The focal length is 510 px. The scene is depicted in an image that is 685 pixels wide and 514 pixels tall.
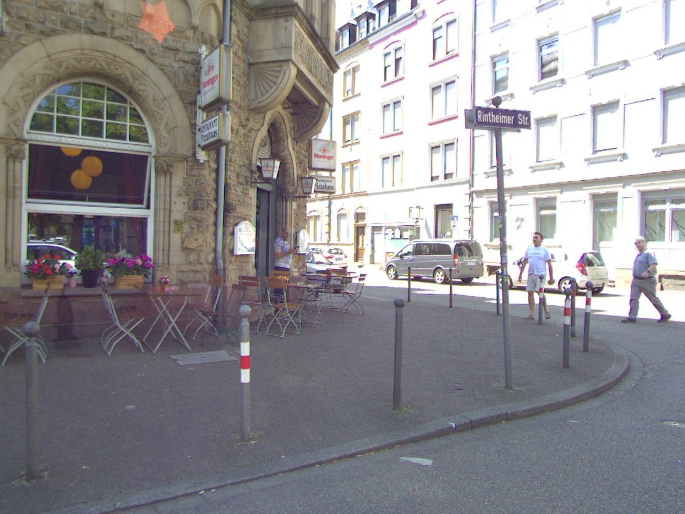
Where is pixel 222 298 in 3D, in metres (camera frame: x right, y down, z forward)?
(-1.95, 0.65, 8.15)

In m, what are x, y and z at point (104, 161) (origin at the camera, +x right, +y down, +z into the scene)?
(-5.67, -2.18, 11.62)

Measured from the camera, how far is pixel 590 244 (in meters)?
23.1

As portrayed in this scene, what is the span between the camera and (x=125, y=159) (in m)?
7.79

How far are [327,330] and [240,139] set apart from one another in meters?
3.44

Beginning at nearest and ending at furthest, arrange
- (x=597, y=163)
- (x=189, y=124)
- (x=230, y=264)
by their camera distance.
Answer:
1. (x=189, y=124)
2. (x=230, y=264)
3. (x=597, y=163)

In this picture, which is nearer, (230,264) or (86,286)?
(86,286)

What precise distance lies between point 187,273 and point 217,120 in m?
2.33

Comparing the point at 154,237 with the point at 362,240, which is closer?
the point at 154,237

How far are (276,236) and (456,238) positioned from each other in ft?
48.4

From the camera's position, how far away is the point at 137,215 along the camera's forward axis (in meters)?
7.60

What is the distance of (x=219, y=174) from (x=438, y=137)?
2331cm

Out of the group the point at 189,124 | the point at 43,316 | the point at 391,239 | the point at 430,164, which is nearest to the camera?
the point at 43,316

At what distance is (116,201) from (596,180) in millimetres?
20462

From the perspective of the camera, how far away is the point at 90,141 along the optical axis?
7.08 meters

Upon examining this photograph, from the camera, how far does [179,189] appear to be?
7596 millimetres

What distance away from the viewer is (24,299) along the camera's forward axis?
6400 mm

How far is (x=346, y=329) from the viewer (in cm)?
844

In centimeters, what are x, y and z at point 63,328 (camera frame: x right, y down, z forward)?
(-383, 95, 666)

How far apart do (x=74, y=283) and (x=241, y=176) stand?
10.6 feet

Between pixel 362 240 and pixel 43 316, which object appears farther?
pixel 362 240

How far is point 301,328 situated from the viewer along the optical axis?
8.43 metres

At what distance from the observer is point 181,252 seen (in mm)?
7677
